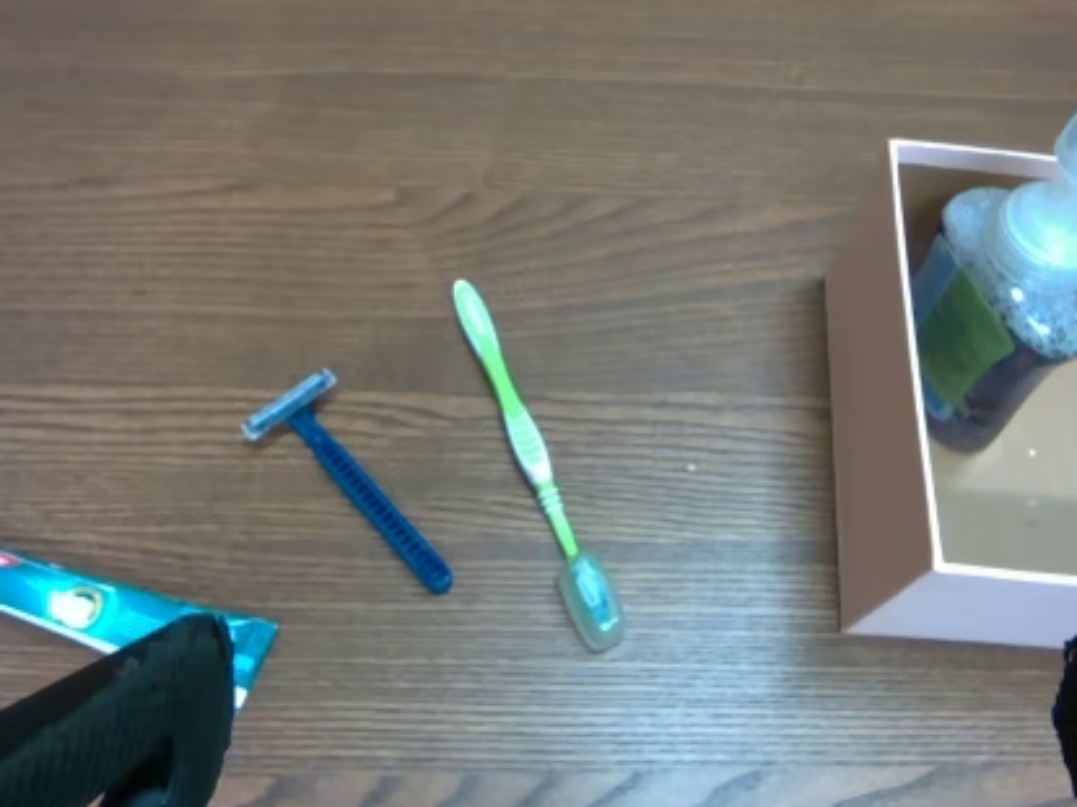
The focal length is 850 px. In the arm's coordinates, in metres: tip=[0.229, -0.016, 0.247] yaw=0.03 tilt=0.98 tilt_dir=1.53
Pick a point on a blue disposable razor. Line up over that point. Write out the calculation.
Blue disposable razor: pixel (294, 408)
Spot straight below the gripper: (577, 785)
Gap right in the image ≈ -0.130 m
Gap up in the image ≈ 0.145 m
Image right, in the arm's axes = (cos(yaw), sin(yaw)) = (cos(0.03), sin(0.03)) = (1.000, 0.030)
Image up, in the arm's axes = (-sin(yaw), cos(yaw)) = (-0.030, 1.000)
Move = gap right × image right + gap up × image up = -0.130 × (1.000, 0.030) + 0.145 × (-0.030, 1.000) = (-0.134, 0.141) m
New position = tip + move = (0.229, -0.016) + (-0.134, 0.141) = (0.095, 0.125) m
Distance to move = √((-0.134)² + 0.141²) = 0.195 m
Lined up already (within 0.02 m)? 0.195 ≥ 0.02, so no
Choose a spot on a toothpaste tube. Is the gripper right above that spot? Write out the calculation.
Toothpaste tube: pixel (105, 613)
Spot straight below the gripper: (577, 785)
Gap right in the image ≈ -0.180 m
Gap up in the image ≈ 0.054 m
Image right, in the arm's axes = (cos(yaw), sin(yaw)) = (cos(0.03), sin(0.03)) = (1.000, 0.030)
Image up, in the arm's axes = (-sin(yaw), cos(yaw)) = (-0.030, 1.000)
Move = gap right × image right + gap up × image up = -0.180 × (1.000, 0.030) + 0.054 × (-0.030, 1.000) = (-0.182, 0.049) m
New position = tip + move = (0.229, -0.016) + (-0.182, 0.049) = (0.047, 0.033) m
Distance to move = √((-0.182)² + 0.049²) = 0.188 m
Lined up (within 0.02 m)? 0.188 ≥ 0.02, so no
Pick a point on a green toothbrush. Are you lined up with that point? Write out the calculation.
Green toothbrush: pixel (587, 592)
Spot straight below the gripper: (577, 785)
Gap right in the image ≈ 0.001 m
Gap up in the image ≈ 0.067 m
Image right, in the arm's axes = (cos(yaw), sin(yaw)) = (cos(0.03), sin(0.03)) = (1.000, 0.030)
Image up, in the arm's axes = (-sin(yaw), cos(yaw)) = (-0.030, 1.000)
Move = gap right × image right + gap up × image up = 0.001 × (1.000, 0.030) + 0.067 × (-0.030, 1.000) = (-0.001, 0.067) m
New position = tip + move = (0.229, -0.016) + (-0.001, 0.067) = (0.228, 0.051) m
Distance to move = √((-0.001)² + 0.067²) = 0.067 m
Lined up (within 0.02 m)? 0.067 ≥ 0.02, so no
